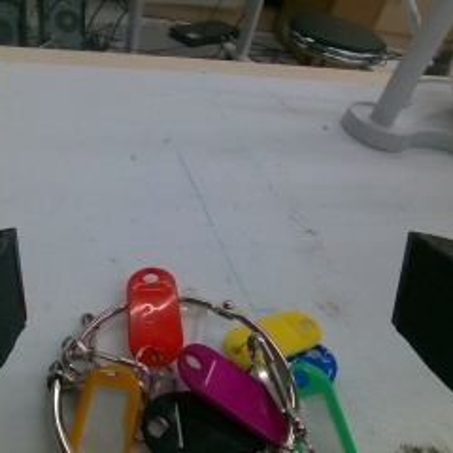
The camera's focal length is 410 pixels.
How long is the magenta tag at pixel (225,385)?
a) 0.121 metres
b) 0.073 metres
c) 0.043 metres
c)
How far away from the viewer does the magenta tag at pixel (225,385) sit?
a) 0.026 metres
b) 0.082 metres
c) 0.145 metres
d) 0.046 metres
c)
